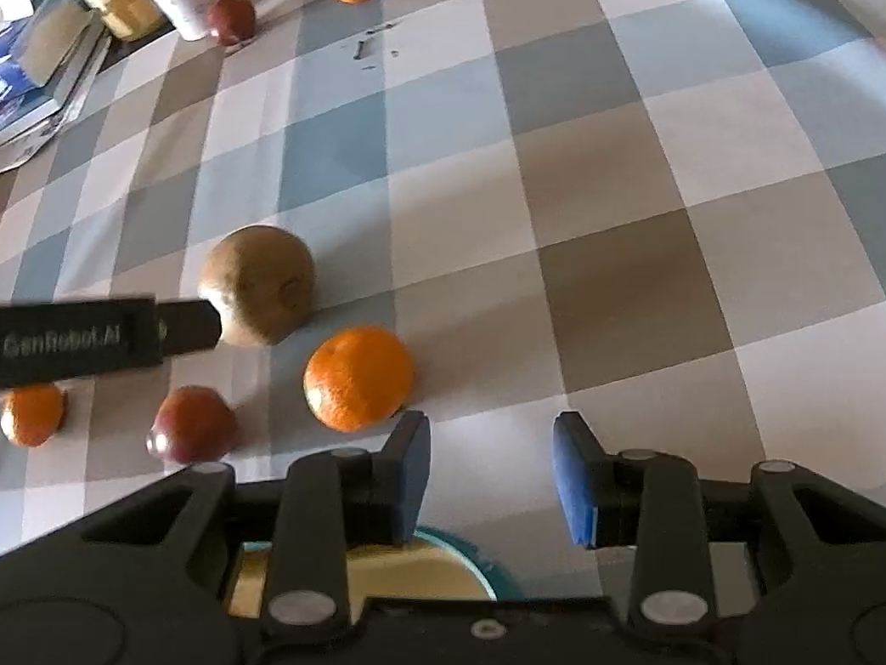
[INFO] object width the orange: 4.3 centimetres.
